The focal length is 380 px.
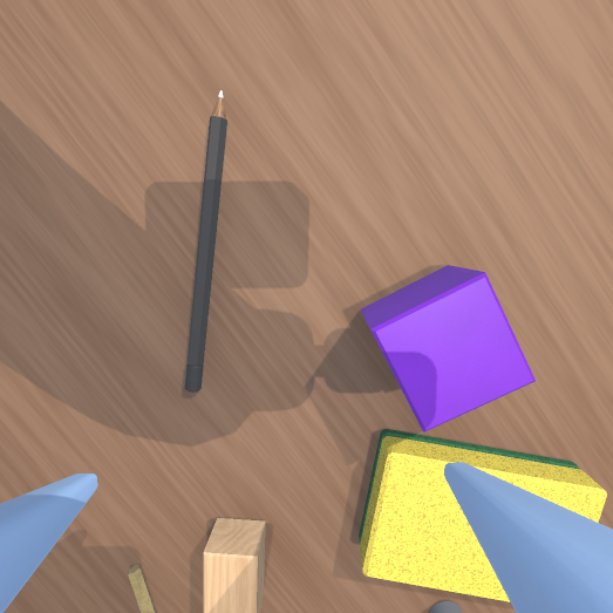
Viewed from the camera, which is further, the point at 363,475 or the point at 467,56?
the point at 363,475

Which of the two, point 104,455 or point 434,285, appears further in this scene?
point 104,455

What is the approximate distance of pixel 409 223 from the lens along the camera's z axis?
173 mm

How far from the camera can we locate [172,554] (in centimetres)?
20.9

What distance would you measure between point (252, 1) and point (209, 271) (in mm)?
117

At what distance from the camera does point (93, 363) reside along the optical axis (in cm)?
19.3

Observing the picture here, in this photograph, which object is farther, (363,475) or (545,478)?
(363,475)

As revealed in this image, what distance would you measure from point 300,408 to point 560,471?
0.406 feet

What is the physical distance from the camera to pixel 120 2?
164 mm

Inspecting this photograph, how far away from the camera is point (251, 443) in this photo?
0.20 metres

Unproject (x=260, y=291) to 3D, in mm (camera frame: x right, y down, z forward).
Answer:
(-22, -7, 182)

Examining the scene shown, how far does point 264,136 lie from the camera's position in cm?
17.0

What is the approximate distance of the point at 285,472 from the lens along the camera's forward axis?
197 mm

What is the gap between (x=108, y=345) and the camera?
0.19 m

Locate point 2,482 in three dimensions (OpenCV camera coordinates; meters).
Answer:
(-0.161, 0.093, 0.207)

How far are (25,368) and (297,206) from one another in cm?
15.9

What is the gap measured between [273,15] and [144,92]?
0.07 meters
